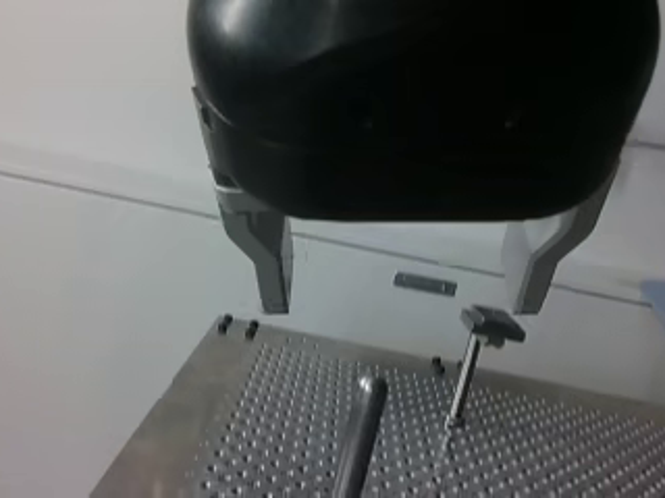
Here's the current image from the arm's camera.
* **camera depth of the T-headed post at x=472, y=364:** 554 millimetres
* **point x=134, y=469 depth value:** 406 millimetres
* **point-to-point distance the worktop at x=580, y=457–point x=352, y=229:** 713 millimetres
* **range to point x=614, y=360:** 1183 millimetres
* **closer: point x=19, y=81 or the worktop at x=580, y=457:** The worktop at x=580, y=457
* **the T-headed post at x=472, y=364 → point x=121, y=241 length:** 820 millimetres
